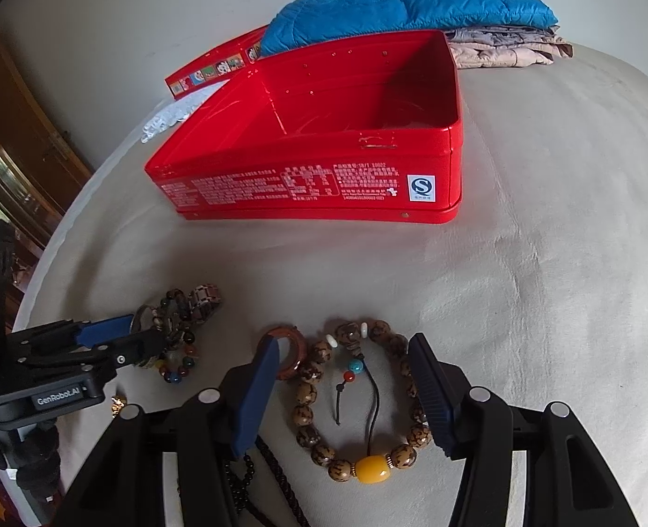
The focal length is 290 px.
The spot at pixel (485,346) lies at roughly 11.9 cm from the camera.
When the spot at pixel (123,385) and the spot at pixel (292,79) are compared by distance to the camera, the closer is the spot at pixel (123,385).
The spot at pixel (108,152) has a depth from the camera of 105.5 cm.
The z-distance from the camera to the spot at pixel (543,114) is 19.3 cm.
